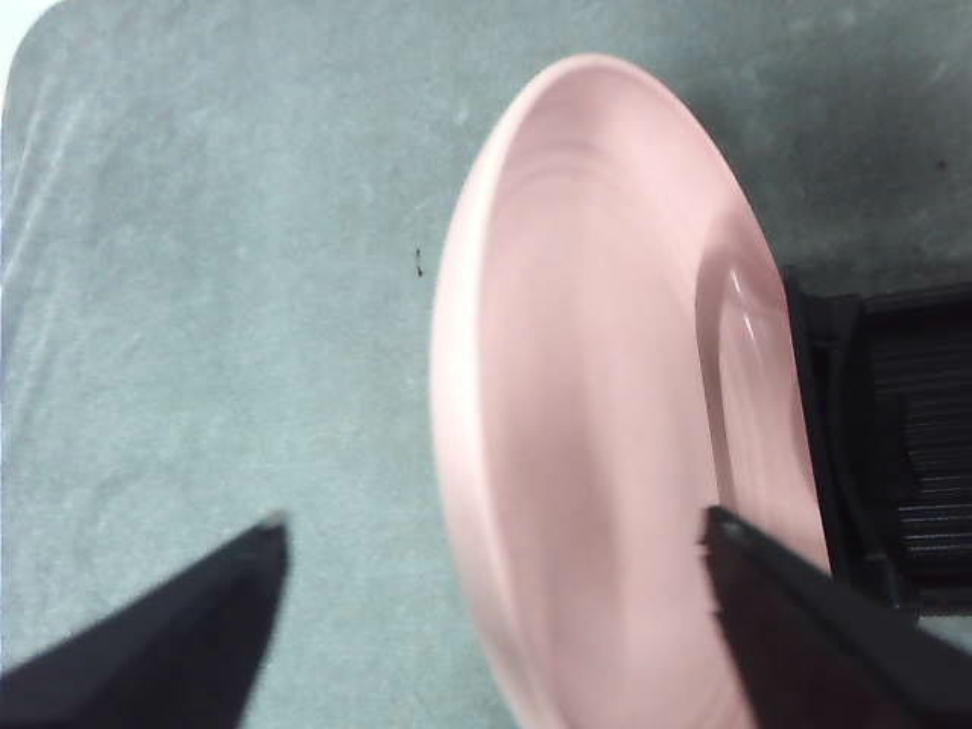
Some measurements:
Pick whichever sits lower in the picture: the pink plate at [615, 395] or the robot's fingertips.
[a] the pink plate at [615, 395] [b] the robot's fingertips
[b] the robot's fingertips
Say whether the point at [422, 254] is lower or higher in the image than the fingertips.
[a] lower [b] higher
[b] higher
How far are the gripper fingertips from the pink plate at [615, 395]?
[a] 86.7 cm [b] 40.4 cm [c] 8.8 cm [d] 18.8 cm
[c] 8.8 cm
